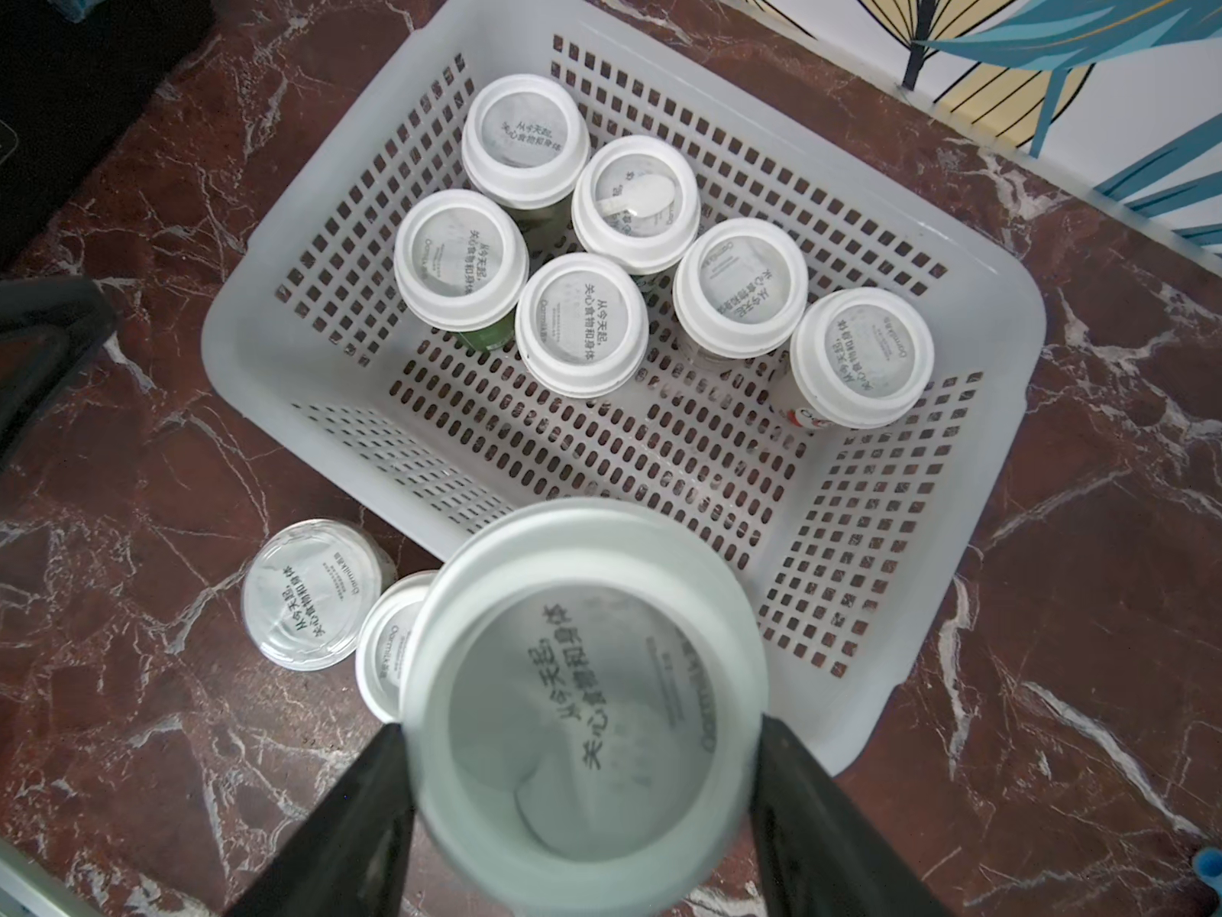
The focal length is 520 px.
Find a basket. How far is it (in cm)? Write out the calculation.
Pixel: (980, 261)
Edge pixels: (309, 161), (968, 541)
Apparent span = √((968 − 309)² + (541 − 161)²) = 761 px
Physical span ≈ 35.7 cm
Depth = focal length × physical span / apparent span = 520 × 35.7 / 761 = 24.4 cm
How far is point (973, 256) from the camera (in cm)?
26.2
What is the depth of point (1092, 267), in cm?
37.7
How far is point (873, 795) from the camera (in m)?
0.312
